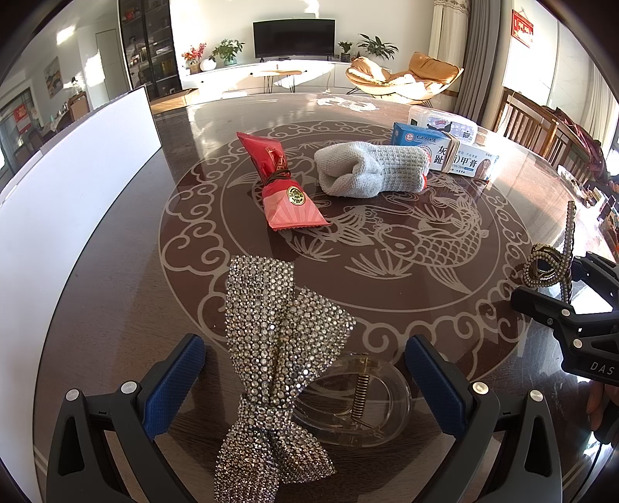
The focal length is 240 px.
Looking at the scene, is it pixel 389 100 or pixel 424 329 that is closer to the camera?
pixel 424 329

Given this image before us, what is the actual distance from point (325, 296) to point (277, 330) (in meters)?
0.059

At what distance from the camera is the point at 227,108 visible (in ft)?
1.137

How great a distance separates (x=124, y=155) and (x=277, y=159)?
19.3cm

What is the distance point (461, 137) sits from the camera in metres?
0.201

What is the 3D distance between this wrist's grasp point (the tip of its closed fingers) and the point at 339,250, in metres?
0.055

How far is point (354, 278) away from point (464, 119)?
0.253 meters

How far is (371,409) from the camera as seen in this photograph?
0.312 feet

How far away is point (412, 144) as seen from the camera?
190 mm

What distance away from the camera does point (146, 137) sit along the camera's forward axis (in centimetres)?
22.6

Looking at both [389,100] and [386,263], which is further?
[389,100]

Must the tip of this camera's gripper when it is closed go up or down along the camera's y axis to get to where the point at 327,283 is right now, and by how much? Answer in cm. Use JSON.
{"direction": "up", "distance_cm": 2.6}

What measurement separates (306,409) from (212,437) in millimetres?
48

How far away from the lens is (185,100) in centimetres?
183.6

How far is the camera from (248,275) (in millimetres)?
87

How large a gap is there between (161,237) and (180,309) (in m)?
0.069

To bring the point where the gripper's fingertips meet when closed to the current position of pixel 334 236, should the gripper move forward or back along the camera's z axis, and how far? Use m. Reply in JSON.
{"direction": "forward", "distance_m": 0.027}

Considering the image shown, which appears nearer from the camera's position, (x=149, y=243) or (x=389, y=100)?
(x=149, y=243)

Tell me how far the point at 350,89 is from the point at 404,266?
267.8cm

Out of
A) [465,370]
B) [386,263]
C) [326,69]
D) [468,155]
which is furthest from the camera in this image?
[326,69]

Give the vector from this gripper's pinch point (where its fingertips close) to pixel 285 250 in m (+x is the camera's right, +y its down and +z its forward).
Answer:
(-0.011, -0.046, 0.019)

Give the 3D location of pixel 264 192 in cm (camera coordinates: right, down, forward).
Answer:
(-2.7, -5.0, 15.3)

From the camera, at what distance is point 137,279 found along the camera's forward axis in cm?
13.6

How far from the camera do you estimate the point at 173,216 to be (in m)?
0.172

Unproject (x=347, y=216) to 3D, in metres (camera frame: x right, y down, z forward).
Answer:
(0.032, -0.037, 0.168)

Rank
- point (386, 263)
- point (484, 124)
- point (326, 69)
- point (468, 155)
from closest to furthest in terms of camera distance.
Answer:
point (386, 263) < point (468, 155) < point (484, 124) < point (326, 69)

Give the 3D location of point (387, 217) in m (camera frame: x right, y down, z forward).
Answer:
(0.063, -0.038, 0.170)
